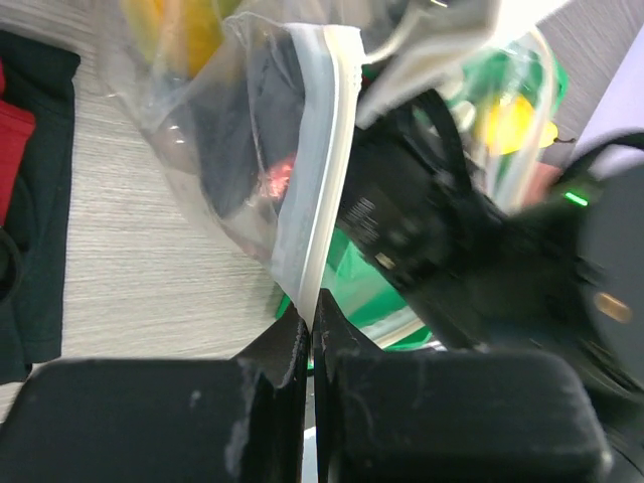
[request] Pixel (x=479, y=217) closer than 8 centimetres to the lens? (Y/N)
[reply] N
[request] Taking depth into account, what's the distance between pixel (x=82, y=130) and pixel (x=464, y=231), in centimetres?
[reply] 22.0 centimetres
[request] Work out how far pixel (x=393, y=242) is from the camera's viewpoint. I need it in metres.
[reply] 0.161 metres
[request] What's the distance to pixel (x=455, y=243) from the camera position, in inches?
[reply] 6.0 inches
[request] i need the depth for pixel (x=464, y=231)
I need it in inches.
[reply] 5.9 inches
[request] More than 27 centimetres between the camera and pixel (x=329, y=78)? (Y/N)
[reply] N
